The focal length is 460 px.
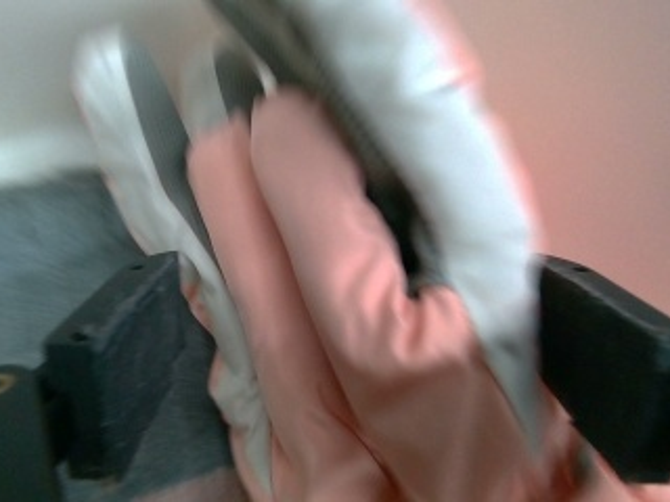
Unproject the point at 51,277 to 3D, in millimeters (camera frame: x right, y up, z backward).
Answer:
(-100, -9, -154)

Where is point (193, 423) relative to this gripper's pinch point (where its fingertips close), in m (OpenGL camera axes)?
(-0.051, -0.051, -0.038)

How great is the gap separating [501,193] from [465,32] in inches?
9.28

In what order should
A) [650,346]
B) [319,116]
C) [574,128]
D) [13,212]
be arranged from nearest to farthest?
[650,346] → [319,116] → [13,212] → [574,128]

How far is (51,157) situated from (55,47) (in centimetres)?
4.2

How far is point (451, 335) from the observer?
8.4 cm

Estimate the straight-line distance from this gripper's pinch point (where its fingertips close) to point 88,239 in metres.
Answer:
0.11

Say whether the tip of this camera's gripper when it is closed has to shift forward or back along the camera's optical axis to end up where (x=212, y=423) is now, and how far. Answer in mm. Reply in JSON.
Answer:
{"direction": "forward", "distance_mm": 41}

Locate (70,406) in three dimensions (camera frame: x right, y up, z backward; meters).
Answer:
(-0.039, -0.023, -0.064)

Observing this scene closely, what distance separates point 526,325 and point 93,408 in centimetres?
7.7

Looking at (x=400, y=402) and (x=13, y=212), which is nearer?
(x=400, y=402)

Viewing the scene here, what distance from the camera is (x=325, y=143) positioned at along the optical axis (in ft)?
0.29

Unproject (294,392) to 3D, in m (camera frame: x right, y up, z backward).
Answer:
(-0.008, -0.029, -0.092)

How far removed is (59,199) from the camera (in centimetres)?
16.3

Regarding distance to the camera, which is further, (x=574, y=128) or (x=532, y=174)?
(x=574, y=128)

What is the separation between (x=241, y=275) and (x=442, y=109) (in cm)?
5.1

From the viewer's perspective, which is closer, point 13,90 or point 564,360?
point 564,360

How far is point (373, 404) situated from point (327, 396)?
1.1cm

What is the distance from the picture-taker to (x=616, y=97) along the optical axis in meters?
0.31

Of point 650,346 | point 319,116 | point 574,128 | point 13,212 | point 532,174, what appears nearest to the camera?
point 650,346

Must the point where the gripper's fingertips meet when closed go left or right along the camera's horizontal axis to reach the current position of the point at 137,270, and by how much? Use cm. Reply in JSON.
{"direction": "left", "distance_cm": 4.2}

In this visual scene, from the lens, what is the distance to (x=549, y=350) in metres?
0.09

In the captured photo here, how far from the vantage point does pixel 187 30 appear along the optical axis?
17.8 centimetres

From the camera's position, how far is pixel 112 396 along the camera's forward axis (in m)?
0.07

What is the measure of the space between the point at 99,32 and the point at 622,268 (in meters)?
0.29

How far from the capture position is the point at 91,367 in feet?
0.21

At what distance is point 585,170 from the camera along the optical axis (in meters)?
0.28
